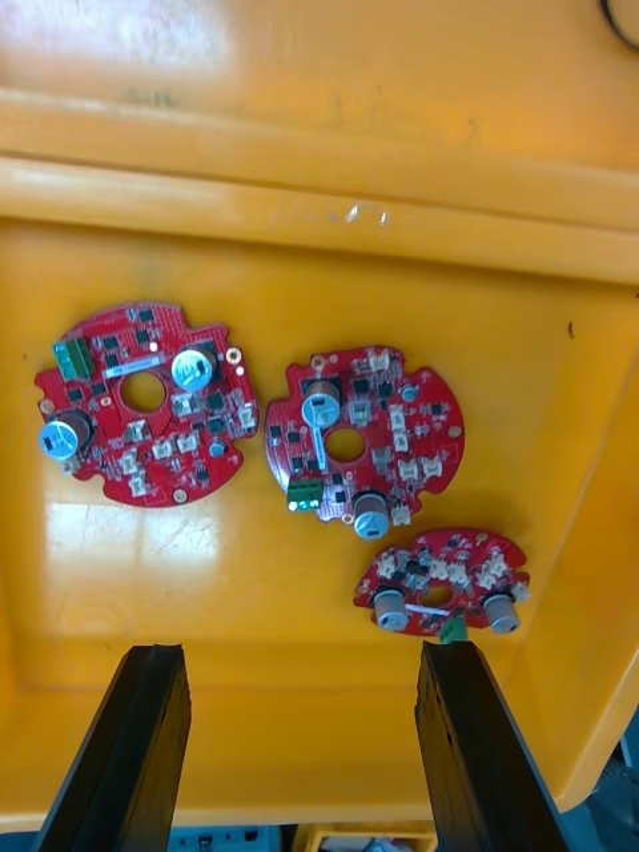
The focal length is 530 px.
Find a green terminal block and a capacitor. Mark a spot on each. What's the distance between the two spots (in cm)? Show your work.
Green terminal block: pixel (73, 360), depth ≈ 21.1 cm
Capacitor: pixel (372, 515), depth ≈ 24.2 cm
Difference across the image ≈ 14.2 cm
Depth difference = 24.2 - 21.1 = 3.1 cm
Straight-line distance = √(difference across the image² + depth difference²) = √(14.2² + 3.1²) = 14.5 cm
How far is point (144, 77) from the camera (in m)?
0.185
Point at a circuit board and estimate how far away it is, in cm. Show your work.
Pixel: (209, 394)
Edge pixels: (41, 414), (255, 396)
Apparent size = √((255 - 41)² + (414 - 396)²) = 215 px
Real size ≈ 9.4 cm
Distance from the camera = focal length · real size / apparent size = 530 · 9.4 / 215 = 23.2 cm
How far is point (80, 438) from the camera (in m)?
0.218
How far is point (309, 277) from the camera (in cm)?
21.7
